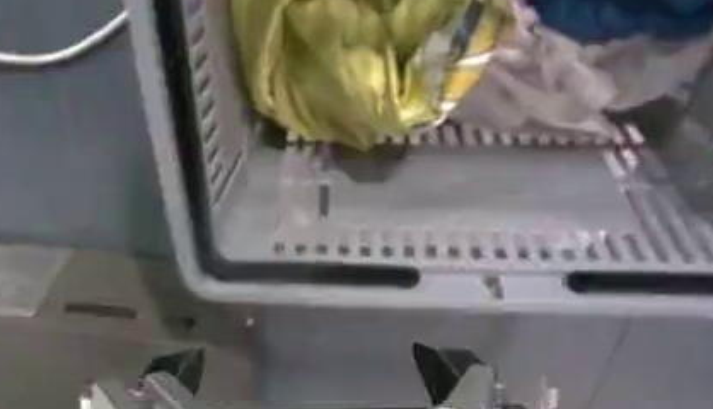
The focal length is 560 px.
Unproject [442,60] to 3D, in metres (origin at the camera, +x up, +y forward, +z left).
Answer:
(0.122, 0.496, -0.071)

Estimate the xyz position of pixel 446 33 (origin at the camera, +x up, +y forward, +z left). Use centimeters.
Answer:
(14.5, 49.7, -7.4)

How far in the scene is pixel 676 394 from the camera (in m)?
0.85

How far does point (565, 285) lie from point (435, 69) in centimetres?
20.9

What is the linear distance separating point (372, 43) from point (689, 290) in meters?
0.33

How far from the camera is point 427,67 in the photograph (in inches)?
19.65

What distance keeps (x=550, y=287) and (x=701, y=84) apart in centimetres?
31.4

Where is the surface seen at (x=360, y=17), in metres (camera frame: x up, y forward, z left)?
(0.168, 0.516, -0.002)

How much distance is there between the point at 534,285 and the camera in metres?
0.48

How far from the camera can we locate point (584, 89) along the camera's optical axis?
0.60 meters

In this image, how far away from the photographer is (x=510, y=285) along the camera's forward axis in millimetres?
483

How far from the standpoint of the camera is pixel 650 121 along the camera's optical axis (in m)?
0.67

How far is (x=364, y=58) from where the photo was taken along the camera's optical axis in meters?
0.51

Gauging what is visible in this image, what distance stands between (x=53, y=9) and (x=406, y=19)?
1.368ft

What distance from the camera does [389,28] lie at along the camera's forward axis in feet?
1.70

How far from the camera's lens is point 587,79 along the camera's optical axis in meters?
0.60
